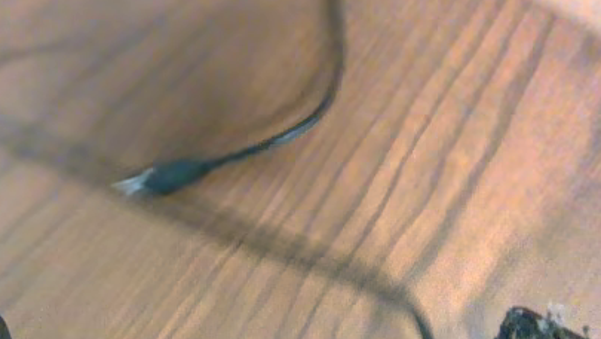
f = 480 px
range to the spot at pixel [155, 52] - 25.5 cm
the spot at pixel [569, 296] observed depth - 22.7 cm
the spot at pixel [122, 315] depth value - 22.2 cm
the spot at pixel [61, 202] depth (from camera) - 23.5 cm
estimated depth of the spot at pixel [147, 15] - 26.0 cm
